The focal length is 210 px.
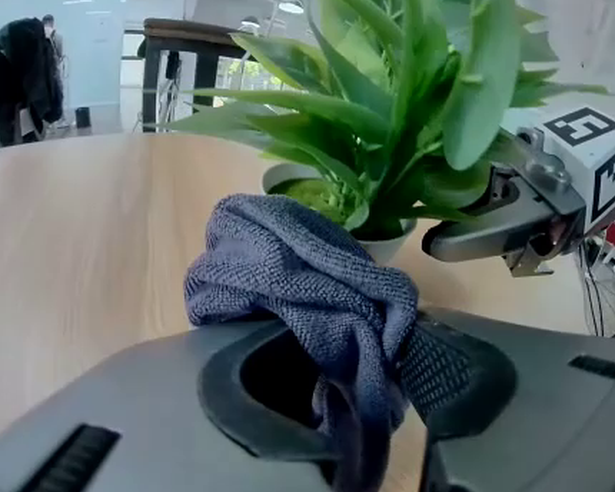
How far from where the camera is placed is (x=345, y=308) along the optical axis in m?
0.077

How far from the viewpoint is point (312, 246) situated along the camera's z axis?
0.260ft

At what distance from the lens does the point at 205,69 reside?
45.6 cm

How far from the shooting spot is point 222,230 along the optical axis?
3.42 inches

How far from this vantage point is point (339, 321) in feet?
0.254

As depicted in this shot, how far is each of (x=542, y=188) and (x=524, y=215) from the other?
35mm

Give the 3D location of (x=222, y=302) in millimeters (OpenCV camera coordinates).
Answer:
(-31, 21, 81)

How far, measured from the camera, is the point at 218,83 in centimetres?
50.5

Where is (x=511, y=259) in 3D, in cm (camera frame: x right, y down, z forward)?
(17.7, 2.2, 14.2)

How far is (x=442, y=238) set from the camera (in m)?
0.113

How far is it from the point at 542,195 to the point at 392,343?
14.3cm

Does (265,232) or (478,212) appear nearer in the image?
(265,232)

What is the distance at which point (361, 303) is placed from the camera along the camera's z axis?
0.077 m

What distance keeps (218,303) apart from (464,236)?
0.129 m

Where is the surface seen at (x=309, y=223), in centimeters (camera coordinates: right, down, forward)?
(0.1, -0.9, 8.8)

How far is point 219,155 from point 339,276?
43.4 cm

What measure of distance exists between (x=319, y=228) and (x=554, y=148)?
19.0 cm

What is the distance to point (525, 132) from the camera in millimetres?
101

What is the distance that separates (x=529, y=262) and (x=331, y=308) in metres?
0.192
